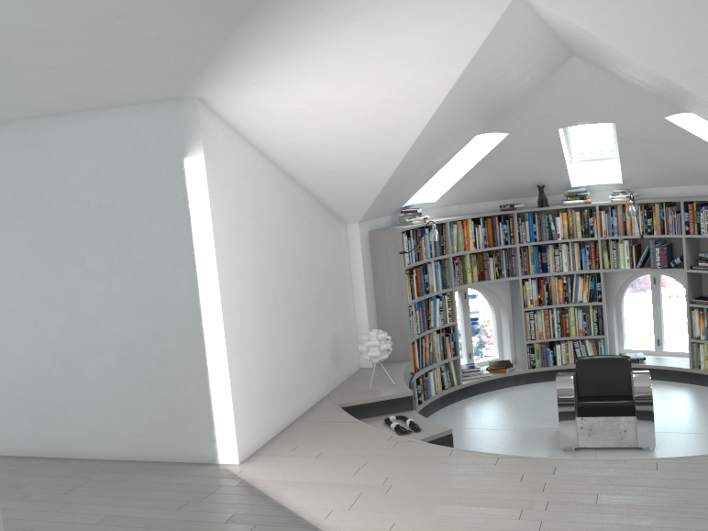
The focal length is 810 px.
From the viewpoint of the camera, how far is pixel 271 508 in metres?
5.06

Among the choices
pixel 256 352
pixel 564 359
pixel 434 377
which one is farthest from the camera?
pixel 564 359

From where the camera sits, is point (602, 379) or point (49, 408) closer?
point (49, 408)

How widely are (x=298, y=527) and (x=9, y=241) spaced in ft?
10.7

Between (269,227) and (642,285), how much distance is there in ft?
89.4

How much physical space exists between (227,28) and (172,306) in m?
2.12

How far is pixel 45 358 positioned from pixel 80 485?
1.10 metres

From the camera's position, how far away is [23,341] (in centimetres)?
639

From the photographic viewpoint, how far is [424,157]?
278 inches

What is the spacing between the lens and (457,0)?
14.1ft

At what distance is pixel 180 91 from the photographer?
216 inches

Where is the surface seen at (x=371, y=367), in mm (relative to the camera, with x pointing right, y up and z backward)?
(182, -1030, -8262)

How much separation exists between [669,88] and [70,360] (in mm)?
4879

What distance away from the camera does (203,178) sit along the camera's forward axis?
5638 mm

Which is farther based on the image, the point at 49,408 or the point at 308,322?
the point at 308,322

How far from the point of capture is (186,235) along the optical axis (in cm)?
575

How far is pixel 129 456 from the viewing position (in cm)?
620

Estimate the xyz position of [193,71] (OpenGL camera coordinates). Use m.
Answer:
(-1.04, 1.25, -5.22)

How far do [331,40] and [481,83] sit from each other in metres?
1.44

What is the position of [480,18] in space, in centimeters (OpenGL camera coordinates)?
(70, 137, -445)

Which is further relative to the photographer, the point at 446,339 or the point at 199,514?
the point at 446,339

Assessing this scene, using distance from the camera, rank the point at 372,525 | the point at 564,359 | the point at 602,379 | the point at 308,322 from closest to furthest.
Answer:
the point at 372,525
the point at 308,322
the point at 602,379
the point at 564,359

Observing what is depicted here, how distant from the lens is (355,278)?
8179 mm
